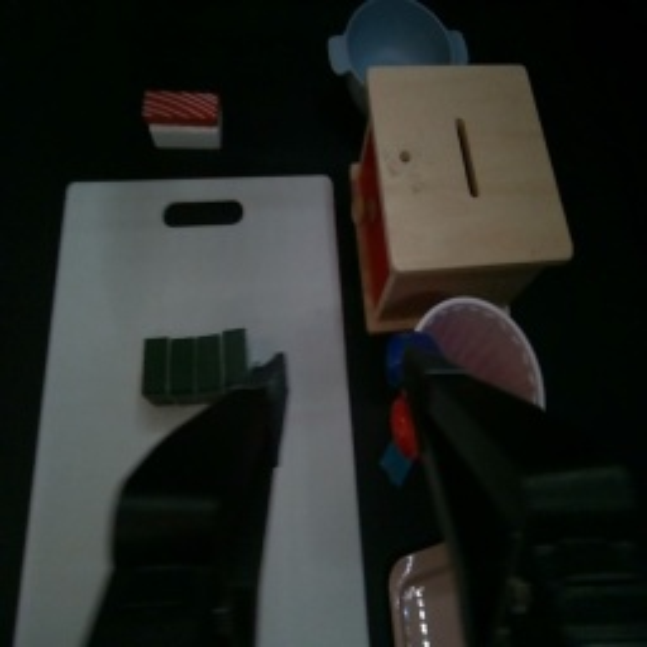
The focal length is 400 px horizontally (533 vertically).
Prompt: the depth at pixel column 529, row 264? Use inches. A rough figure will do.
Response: around 13 in

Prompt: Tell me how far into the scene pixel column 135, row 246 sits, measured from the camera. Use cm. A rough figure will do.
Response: around 40 cm

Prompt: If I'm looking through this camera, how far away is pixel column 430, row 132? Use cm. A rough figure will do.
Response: around 34 cm

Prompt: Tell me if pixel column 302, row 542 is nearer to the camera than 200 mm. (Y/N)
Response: N

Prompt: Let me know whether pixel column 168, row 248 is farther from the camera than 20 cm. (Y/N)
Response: Y

